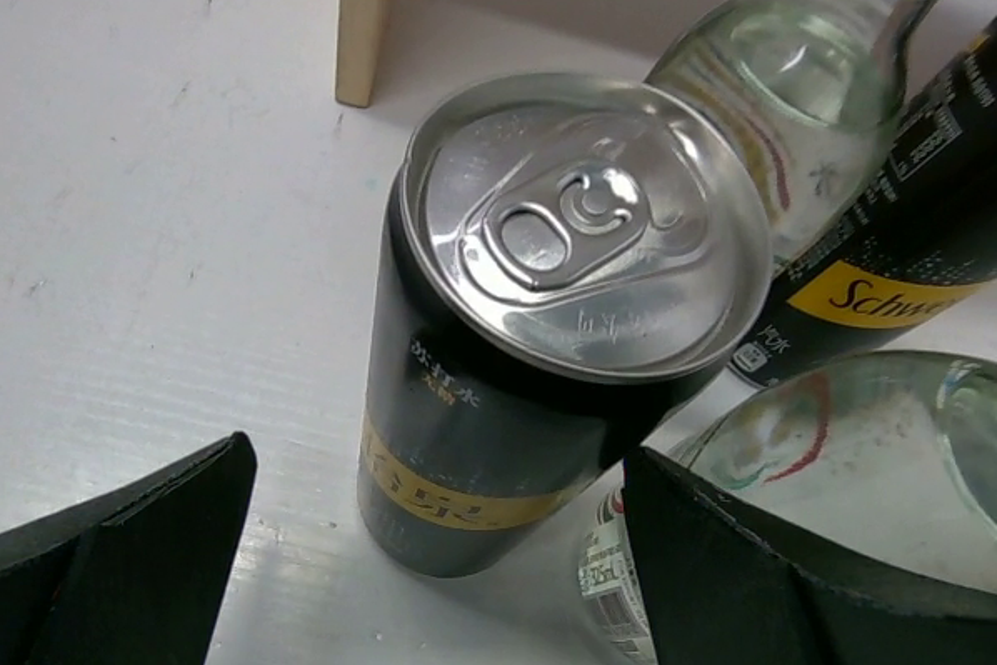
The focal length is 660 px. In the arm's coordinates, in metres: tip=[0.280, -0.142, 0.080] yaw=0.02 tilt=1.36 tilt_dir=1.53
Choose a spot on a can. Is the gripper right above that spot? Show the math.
Can: pixel (576, 262)
Going straight down, the gripper lands at: (435, 457)
Offset right in the picture ~ 0.003 m
Offset up in the picture ~ 0.002 m
Picture right, in the arm's axes = (cos(yaw), sin(yaw)) = (cos(0.02), sin(0.02)) = (1.000, 0.020)
Picture up, in the arm's axes = (-sin(yaw), cos(yaw)) = (-0.020, 1.000)
Move = offset right * picture right + offset up * picture up = 0.003 * (1.000, 0.020) + 0.002 * (-0.020, 1.000) = (0.003, 0.002) m
New position = tip + move = (0.280, -0.142) + (0.003, 0.002) = (0.283, -0.140) m
Length of the move = sqrt(0.003**2 + 0.002**2) = 0.004 m
Lined up (within 0.02 m)? 0.004 < 0.02, so yes
